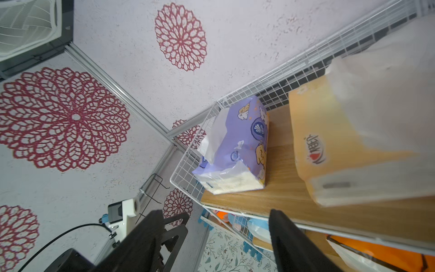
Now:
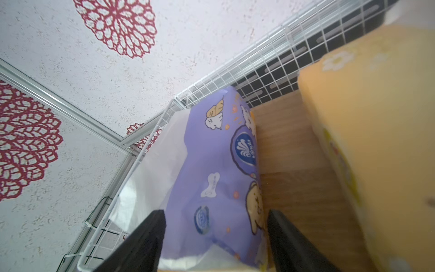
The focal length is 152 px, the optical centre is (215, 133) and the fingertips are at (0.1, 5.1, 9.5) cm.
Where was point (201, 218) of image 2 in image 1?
[234, 155]
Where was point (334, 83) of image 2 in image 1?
[299, 99]
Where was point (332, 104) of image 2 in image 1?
[295, 108]
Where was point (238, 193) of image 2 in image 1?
[252, 147]
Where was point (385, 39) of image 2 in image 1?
[318, 83]
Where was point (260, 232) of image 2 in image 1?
[261, 165]
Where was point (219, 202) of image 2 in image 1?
[243, 150]
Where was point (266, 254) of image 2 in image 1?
[264, 177]
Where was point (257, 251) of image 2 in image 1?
[259, 172]
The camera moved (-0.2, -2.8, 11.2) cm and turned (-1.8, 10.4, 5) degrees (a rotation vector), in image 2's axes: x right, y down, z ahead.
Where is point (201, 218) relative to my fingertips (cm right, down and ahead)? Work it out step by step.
In image 1: (234, 155)
Lens distortion: small
Corrected for the turn = (234, 155) rotated by (1.8, -10.4, -5) degrees = (208, 149)
Shift in y = 149 - 218 = -69 px
Pixels from centre = 149 - 133 = 16 px
Depth = (focal length * move down - pixels from centre * move ahead) / shift = (152 * (-2.8) - 16 * 11.2) / (-69) = (-425.6 - 179.2) / (-69) = -604.8 / (-69) = 8.8 cm
Right of the camera ~ -0.8 cm
Down from the camera ~ 4.6 cm
Offset = (right, down, depth) - fingertips = (-0.8, 4.6, 8.8) - (0.1, 5.1, 9.5) = (-0.9, -0.5, -0.7) cm
Between the fingers? yes
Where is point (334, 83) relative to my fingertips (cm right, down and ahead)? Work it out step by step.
In image 1: (299, 99)
Lens distortion: small
Corrected for the turn = (299, 99) rotated by (1.8, -10.4, -5) degrees = (263, 91)
Shift in x = 263 - 334 = -71 px
Pixels from centre = 263 - 215 = 48 px
Depth = (focal length * move right - pixels from centre * move ahead) / shift = (152 * (-0.2) - 48 * 11.2) / (-71) = (-30.4 - 537.6) / (-71) = -568 / (-71) = 8.0 cm
Right of the camera = (x - centre x) * depth / focal length = (334 - 215) * 8.0 / 152 = 6.3 cm
Down from the camera = (y - centre y) * depth / focal length = (83 - 133) * 8.0 / 152 = -2.6 cm
Offset = (right, down, depth) - fingertips = (6.3, -2.6, 8.0) - (0.1, 5.1, 9.5) = (6.2, -7.7, -1.5) cm
Between the fingers? no
